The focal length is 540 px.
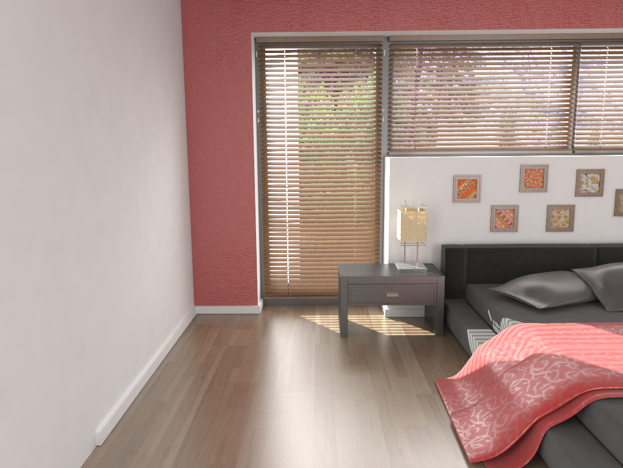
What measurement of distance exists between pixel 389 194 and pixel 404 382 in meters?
1.50

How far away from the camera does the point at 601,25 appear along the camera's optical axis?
386 centimetres

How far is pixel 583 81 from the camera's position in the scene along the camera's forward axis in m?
4.10

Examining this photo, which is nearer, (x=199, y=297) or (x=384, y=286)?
(x=384, y=286)

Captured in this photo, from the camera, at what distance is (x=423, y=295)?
3.64 meters

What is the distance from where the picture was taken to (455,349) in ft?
11.3

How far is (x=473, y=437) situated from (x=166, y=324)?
6.57ft

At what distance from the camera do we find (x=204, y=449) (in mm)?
2334

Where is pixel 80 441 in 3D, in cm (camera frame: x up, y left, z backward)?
(-85, 95, -221)

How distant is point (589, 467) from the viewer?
1864 mm

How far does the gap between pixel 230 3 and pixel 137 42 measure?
1165mm

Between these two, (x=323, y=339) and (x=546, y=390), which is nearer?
(x=546, y=390)

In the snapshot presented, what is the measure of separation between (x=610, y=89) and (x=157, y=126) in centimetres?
335

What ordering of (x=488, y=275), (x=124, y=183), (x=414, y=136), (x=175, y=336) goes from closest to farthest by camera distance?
1. (x=124, y=183)
2. (x=175, y=336)
3. (x=488, y=275)
4. (x=414, y=136)

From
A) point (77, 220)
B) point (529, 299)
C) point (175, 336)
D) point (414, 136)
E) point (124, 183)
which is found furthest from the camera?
point (414, 136)

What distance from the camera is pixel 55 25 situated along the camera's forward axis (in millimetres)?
2023

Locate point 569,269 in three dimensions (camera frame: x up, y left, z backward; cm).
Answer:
(-25, -184, -385)

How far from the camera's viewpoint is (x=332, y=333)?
377 cm

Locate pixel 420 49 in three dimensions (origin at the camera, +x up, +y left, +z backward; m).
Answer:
(1.40, -0.83, -4.08)

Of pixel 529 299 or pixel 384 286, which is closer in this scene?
pixel 529 299

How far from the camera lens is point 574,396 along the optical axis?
213 centimetres

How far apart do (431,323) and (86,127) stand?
8.58 ft

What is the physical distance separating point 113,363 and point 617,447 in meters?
2.13
